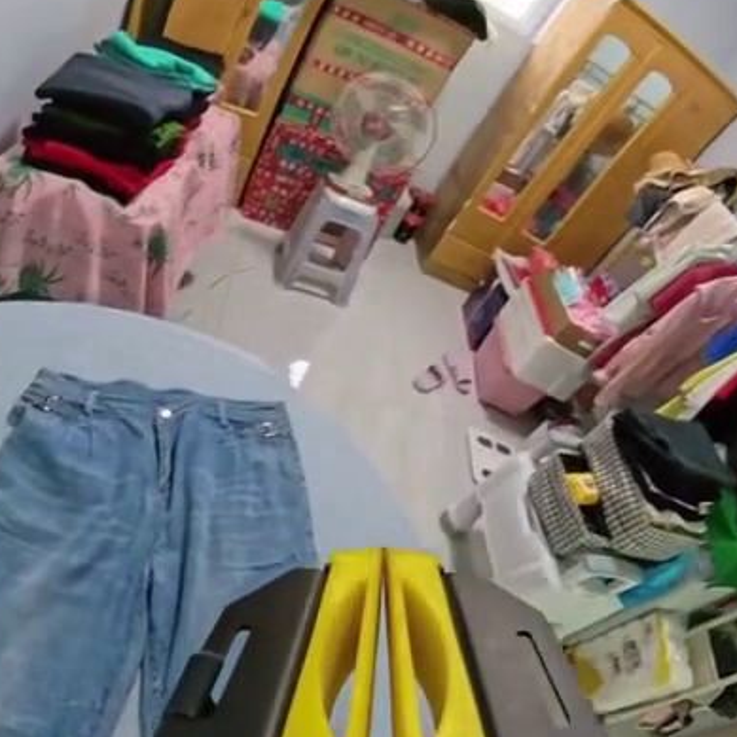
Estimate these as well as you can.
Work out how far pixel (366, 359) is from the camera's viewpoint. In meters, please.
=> 2.866
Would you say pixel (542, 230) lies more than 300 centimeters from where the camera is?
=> Yep.
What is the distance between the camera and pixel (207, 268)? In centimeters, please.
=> 284.0
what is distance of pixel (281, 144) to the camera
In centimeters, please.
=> 306.0
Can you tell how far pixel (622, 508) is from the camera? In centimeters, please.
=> 161.4
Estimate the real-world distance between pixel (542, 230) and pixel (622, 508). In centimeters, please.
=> 263.5
